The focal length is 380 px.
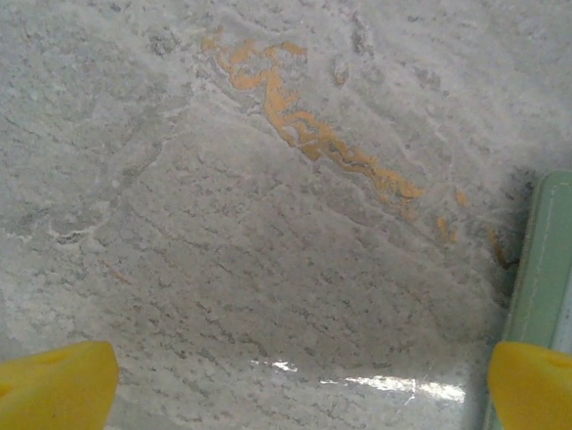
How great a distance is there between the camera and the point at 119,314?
4.39 inches

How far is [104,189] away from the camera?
10.8cm

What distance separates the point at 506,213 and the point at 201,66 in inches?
3.62

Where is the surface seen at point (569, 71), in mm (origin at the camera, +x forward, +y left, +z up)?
(99, -75, 38)

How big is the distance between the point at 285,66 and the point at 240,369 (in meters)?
0.086

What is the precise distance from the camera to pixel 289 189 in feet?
0.346

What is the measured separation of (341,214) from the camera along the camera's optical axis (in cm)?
10.6

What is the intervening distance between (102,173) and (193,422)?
77 millimetres

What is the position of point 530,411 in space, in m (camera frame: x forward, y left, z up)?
(0.076, -0.050, -0.040)

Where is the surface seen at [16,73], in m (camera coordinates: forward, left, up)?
(0.106, 0.073, 0.038)

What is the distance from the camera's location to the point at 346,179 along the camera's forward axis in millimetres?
105

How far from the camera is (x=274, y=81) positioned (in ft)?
0.337

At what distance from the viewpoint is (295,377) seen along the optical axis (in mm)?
111

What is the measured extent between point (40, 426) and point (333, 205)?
3.11 inches

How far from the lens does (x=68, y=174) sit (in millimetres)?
108

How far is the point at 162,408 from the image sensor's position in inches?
4.48

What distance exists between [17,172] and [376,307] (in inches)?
4.25

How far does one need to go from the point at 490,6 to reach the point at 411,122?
0.118 ft
